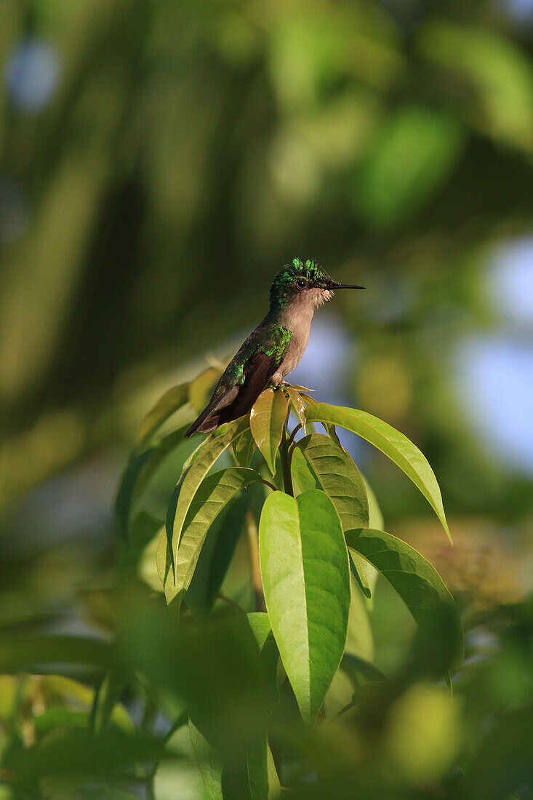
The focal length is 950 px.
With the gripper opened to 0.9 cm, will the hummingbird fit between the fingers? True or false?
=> False.
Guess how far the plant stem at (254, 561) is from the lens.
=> 37.7 cm.
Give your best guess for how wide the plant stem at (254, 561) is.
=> 0.4 cm.
